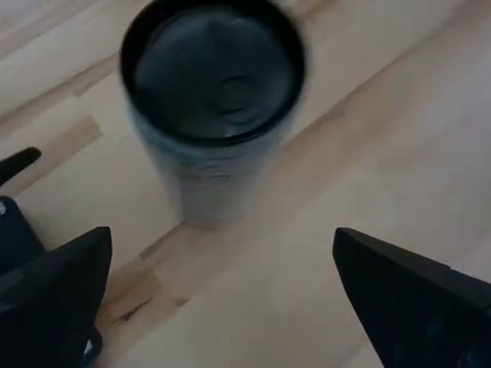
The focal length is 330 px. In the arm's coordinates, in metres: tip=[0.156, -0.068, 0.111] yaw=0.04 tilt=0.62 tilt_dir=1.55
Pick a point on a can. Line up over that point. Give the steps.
Can: pixel (214, 57)
Spot straight below the gripper: (207, 263)
Gap right in the picture: about -0.007 m (measured in the arm's xy plane; from this camera angle, the point appears right of the landing spot)
Gap up in the picture: about 0.052 m
Picture right, in the arm's axes = (cos(yaw), sin(yaw)) = (cos(0.04), sin(0.04)) = (0.999, 0.040)
Picture up, in the arm's axes = (-sin(yaw), cos(yaw)) = (-0.040, 0.999)
Move = gap right * picture right + gap up * picture up = -0.007 * (0.999, 0.040) + 0.052 * (-0.040, 0.999) = (-0.009, 0.052) m
Goal = tip + move = (0.156, -0.068) + (-0.009, 0.052) = (0.147, -0.016) m
Distance to move = sqrt((-0.009)^2 + 0.052^2) = 0.053 m
Already lined up (within 0.02 m)? 0.053 >= 0.02, so no
